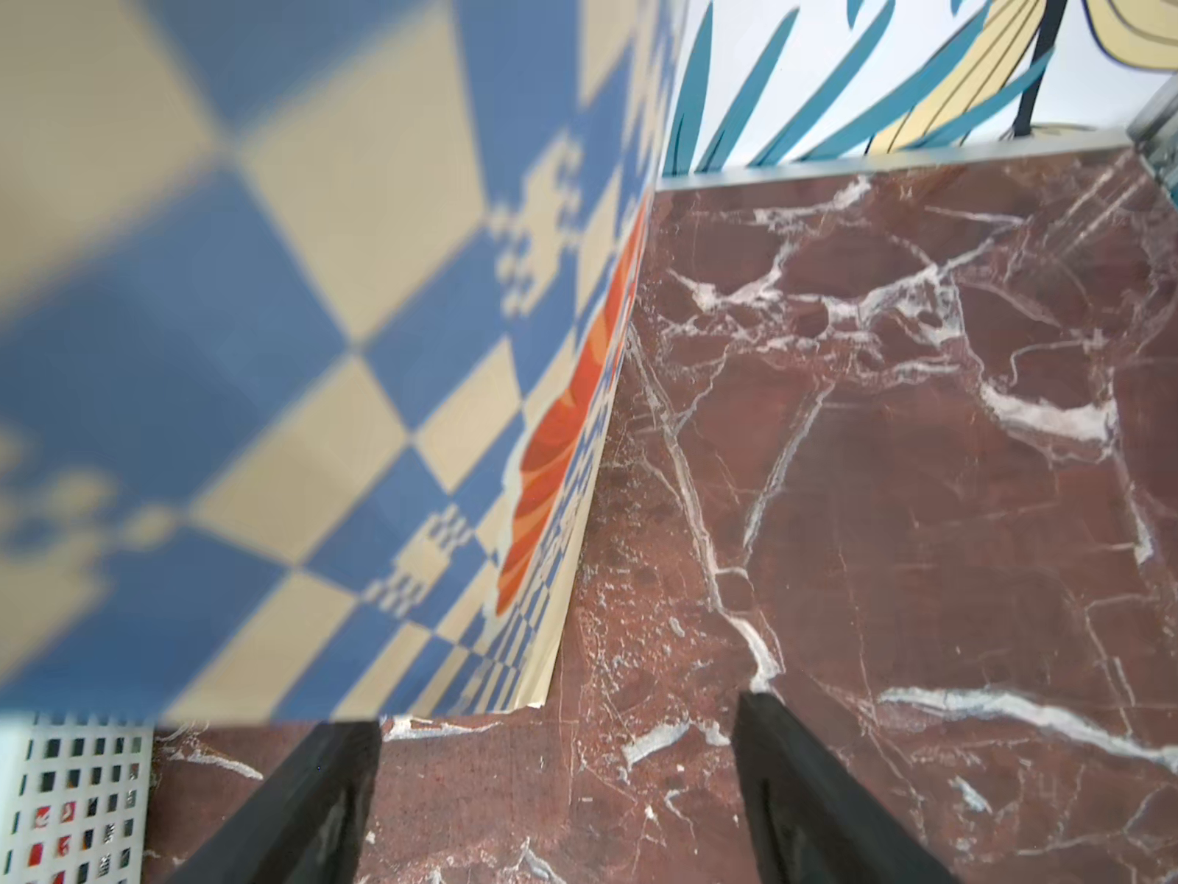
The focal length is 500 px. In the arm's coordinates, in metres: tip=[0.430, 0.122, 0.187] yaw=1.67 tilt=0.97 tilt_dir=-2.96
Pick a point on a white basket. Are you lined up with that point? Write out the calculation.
White basket: at (66, 768)
Going straight down, the gripper lands at: (593, 725)
Gap right in the picture ~ -0.203 m
Gap up in the picture ~ -0.016 m
Picture right, in the arm's axes = (cos(yaw), sin(yaw)) = (cos(1.67), sin(1.67)) = (-0.099, 0.995)
Picture up, in the arm's axes = (-sin(yaw), cos(yaw)) = (-0.995, -0.099)
Move = gap right * picture right + gap up * picture up = -0.203 * (-0.099, 0.995) + (-0.016) * (-0.995, -0.099) = (0.036, -0.200) m
New position = tip + move = (0.430, 0.122) + (0.036, -0.200) = (0.466, -0.078) m
Distance to move = sqrt(0.036**2 + (-0.200)**2) = 0.203 m
Lined up (within 0.02 m)? 0.203 >= 0.02, so no
